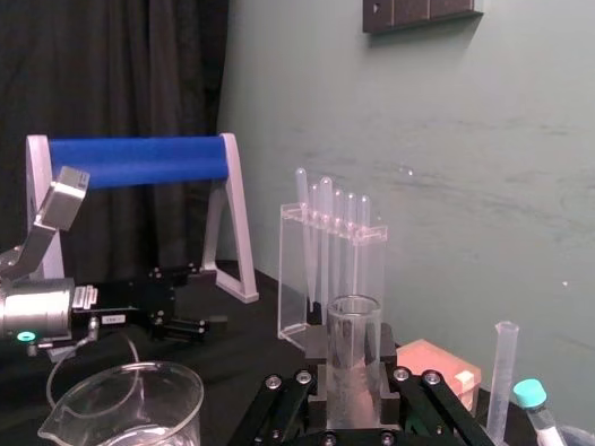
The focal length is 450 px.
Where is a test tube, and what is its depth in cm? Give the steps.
Position in the image: (364, 405)
Endpoints: (327, 361), (379, 362)
Apparent size = √((379 − 327)² + (362 − 361)²) = 52 px
True size ≈ 1.7 cm
Depth = focal length × true size ÷ apparent size = 450 × 1.7 ÷ 52 = 14.7 cm
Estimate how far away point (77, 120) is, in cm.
112.7
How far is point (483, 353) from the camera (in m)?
0.80
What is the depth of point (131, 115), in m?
1.10
